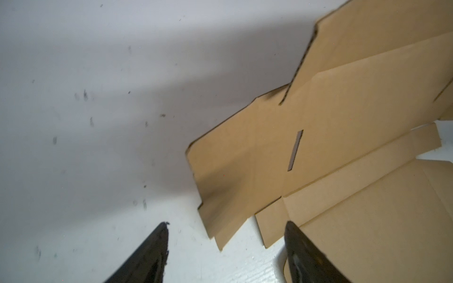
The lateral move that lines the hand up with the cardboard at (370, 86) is 12.0 centimetres right.
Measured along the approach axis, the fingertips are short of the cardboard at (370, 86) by 7.3 centimetres.
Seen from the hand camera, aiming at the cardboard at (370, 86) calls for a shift up.
